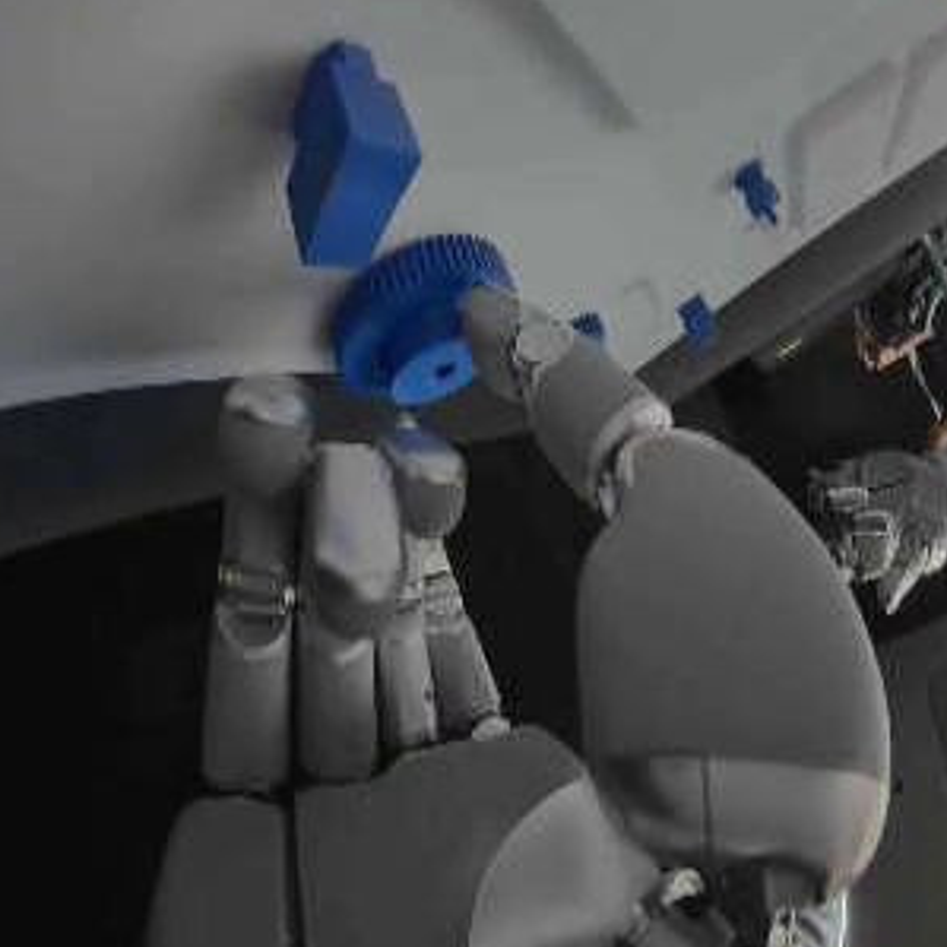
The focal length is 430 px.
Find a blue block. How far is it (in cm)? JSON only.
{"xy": [356, 147], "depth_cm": 4.8}
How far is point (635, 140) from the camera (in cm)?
10.7
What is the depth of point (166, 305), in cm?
7.9
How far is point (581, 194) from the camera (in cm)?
12.1
